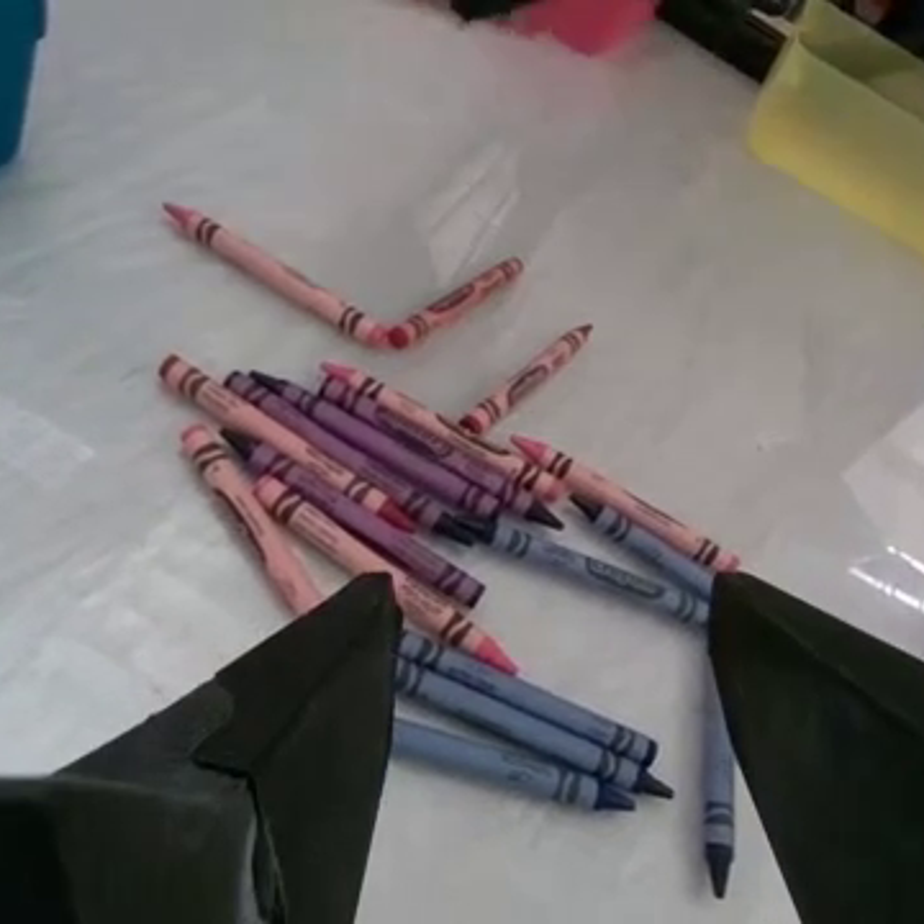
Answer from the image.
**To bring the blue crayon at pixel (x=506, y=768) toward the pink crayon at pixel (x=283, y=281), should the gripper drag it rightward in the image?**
no

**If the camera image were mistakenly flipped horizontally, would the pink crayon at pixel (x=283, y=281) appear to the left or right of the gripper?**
right

